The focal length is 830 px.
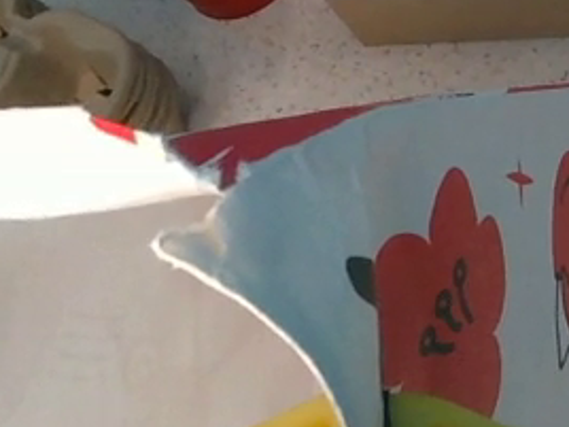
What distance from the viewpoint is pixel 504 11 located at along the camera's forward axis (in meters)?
0.395

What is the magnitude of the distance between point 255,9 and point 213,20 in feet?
0.108

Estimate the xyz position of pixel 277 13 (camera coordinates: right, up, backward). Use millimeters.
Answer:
(-4, 124, -508)

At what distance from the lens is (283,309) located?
67 millimetres

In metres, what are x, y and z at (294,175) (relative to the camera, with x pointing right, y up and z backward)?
(0.001, 0.004, -0.076)

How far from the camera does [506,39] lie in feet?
1.393

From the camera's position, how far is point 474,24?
0.416 m

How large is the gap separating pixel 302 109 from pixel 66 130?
1.320ft

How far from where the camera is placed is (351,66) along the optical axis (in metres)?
0.469

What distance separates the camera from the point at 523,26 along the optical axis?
0.407 metres

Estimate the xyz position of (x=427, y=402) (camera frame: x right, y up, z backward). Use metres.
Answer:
(0.015, -0.019, -0.087)

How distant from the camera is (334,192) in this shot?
0.264 feet

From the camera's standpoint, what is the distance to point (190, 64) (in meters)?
0.531

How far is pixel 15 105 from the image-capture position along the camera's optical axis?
0.489m

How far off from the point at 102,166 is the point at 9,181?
0.040ft
